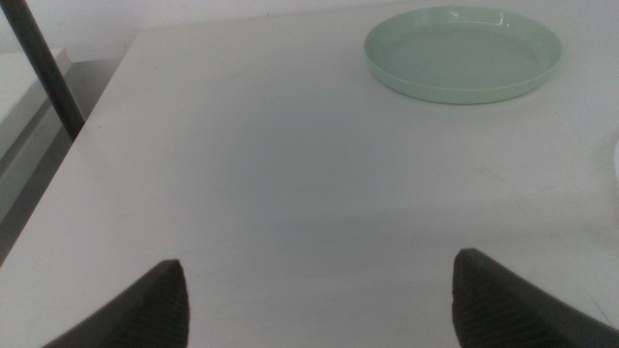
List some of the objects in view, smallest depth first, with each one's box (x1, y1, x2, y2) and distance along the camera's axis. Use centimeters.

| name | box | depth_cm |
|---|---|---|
| black metal pole | [0, 0, 84, 140] | 35.3 |
| light green plate | [365, 7, 561, 104] | 45.0 |

